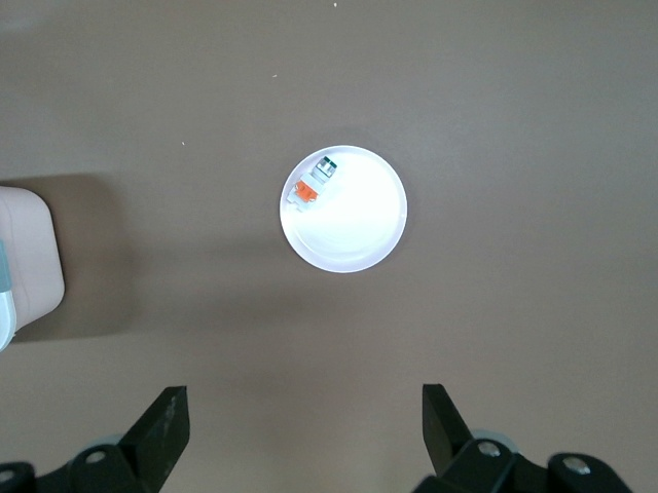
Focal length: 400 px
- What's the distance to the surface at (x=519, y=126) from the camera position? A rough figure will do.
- Approx. 57cm
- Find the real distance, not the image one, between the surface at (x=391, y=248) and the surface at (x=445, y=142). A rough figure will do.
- Approx. 17cm
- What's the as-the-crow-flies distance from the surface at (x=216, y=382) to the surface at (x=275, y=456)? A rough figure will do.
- Approx. 16cm
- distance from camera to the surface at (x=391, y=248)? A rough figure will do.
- Approx. 59cm
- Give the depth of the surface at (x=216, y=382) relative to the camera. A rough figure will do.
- Approx. 64cm
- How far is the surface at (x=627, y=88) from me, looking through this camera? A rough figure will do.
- Approx. 56cm
